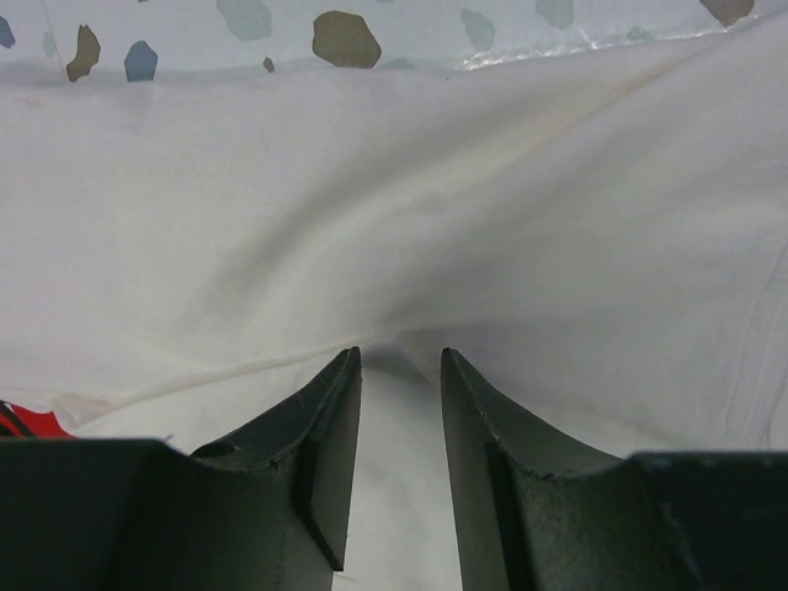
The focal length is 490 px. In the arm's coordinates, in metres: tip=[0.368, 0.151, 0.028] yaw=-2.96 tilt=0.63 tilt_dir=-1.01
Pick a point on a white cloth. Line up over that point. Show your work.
White cloth: pixel (369, 209)
Where the gripper would land: (413, 339)
Gap right in the picture ~ -0.014 m
Gap up in the picture ~ 0.043 m
Picture right, in the arm's axes = (cos(yaw), sin(yaw)) = (cos(-2.96), sin(-2.96)) = (-0.984, -0.181)
Picture up, in the arm's axes = (-sin(yaw), cos(yaw)) = (0.181, -0.984)
Move = gap right * picture right + gap up * picture up = -0.014 * (-0.984, -0.181) + 0.043 * (0.181, -0.984) = (0.022, -0.040) m
Target = tip + move = (0.368, 0.151) + (0.022, -0.040) = (0.390, 0.111) m
Distance to move = sqrt(0.022**2 + (-0.040)**2) = 0.046 m
Lined up before moving (within 0.02 m)? 0.046 >= 0.02, so no
